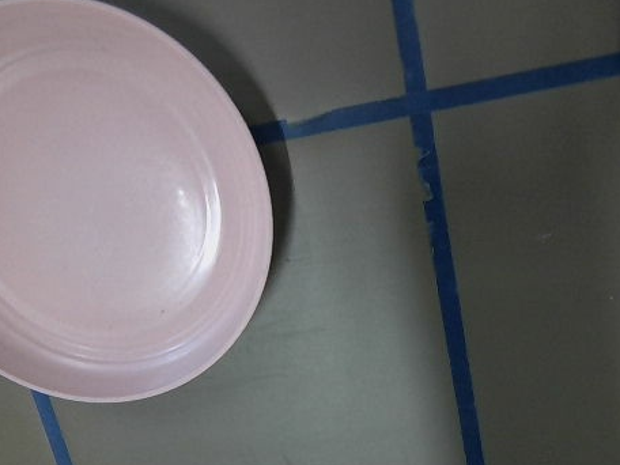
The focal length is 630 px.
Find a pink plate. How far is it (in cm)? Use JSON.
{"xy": [90, 223], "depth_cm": 33.2}
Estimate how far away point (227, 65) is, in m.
0.30
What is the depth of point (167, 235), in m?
0.33
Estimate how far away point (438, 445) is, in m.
0.35
